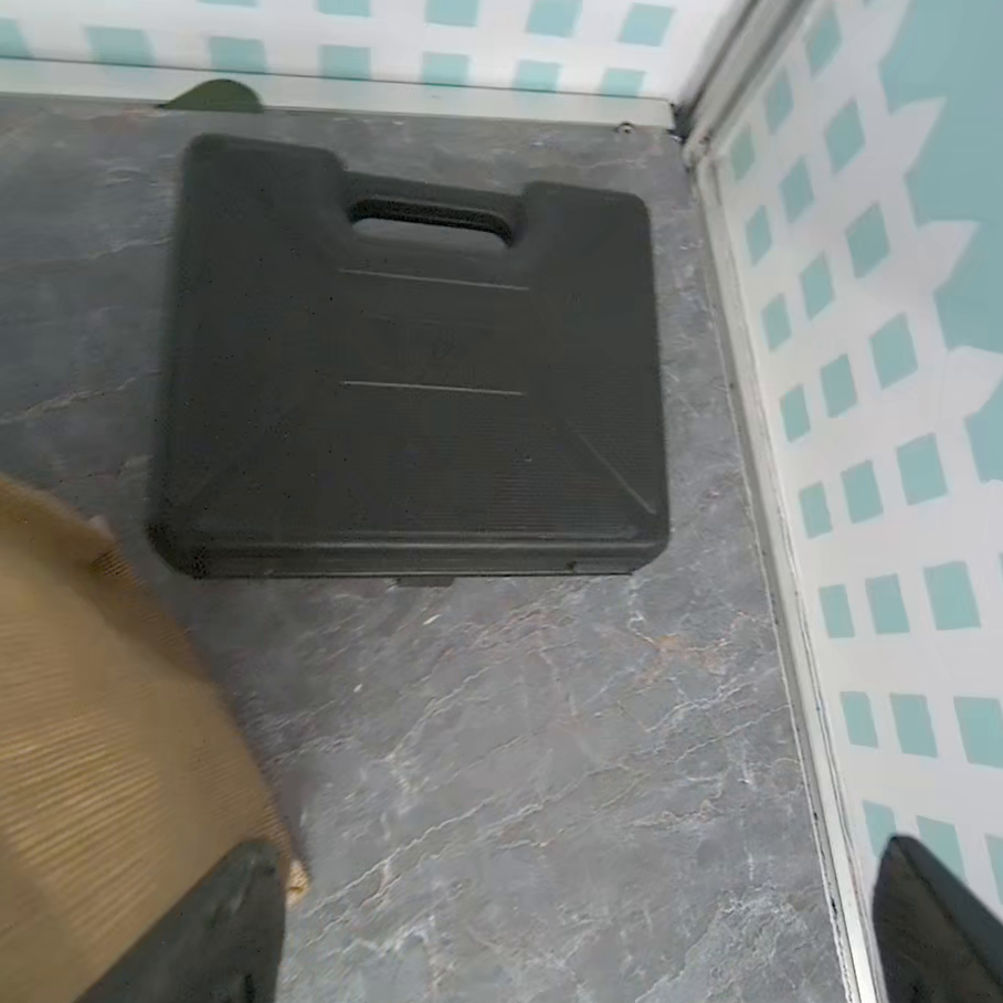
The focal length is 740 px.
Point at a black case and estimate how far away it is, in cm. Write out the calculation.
Location: (412, 398)
Opposite edges: (167, 353), (659, 382)
Size in the image = sqrt((659 - 167)^2 + (382 - 353)^2) = 493 px
True size ≈ 22.5 cm
Depth = focal length * true size / size in the image = 740 * 22.5 / 493 = 33.8 cm
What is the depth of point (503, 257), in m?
0.37
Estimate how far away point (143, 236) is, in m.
0.39
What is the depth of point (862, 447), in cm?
43.0
